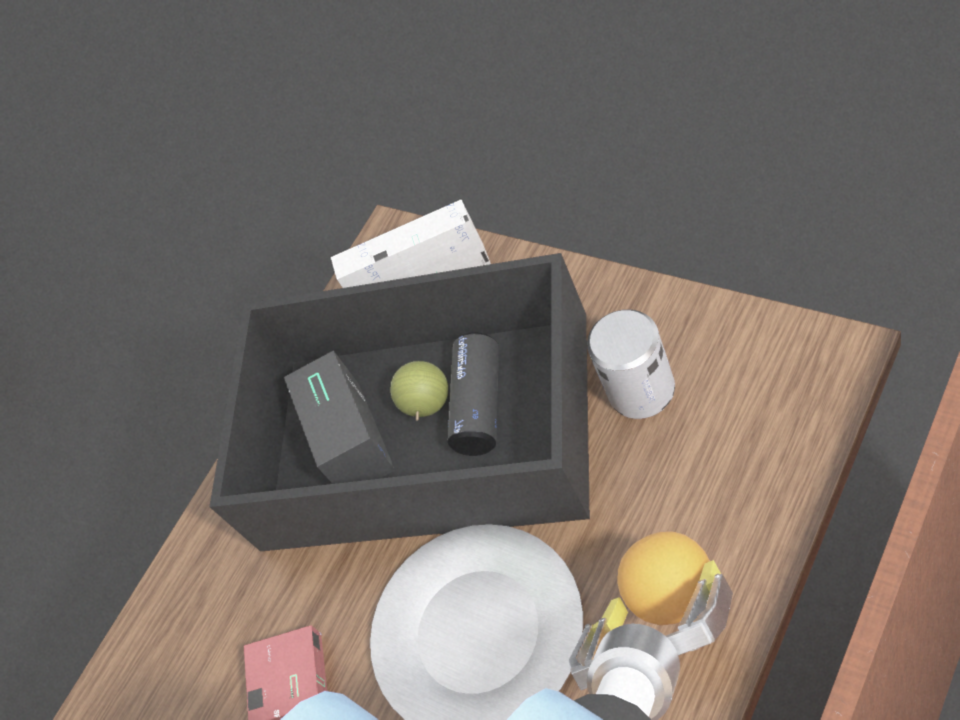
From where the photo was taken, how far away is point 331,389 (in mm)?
1324

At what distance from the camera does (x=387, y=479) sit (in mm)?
1192

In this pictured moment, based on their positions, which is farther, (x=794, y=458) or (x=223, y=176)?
(x=223, y=176)

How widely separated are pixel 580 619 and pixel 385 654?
0.21 m

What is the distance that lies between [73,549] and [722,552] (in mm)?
1478

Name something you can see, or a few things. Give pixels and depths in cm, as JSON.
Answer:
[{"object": "can", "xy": [631, 363], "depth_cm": 119.0}]

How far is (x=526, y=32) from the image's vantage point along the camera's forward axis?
8.586 ft

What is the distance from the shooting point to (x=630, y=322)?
121.6 cm

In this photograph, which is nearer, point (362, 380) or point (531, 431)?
point (531, 431)

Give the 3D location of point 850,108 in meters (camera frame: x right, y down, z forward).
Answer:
(0.699, -0.474, 2.234)

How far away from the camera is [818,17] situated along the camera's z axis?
7.808 ft

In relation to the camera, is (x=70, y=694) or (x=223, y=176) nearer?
(x=70, y=694)

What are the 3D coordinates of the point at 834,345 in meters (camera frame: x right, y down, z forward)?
(0.376, -0.015, 1.256)

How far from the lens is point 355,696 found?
3.970ft

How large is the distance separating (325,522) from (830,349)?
1.860ft

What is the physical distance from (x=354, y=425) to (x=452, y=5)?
1.71 m

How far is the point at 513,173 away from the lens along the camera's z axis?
2407mm

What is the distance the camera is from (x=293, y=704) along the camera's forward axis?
1196 mm
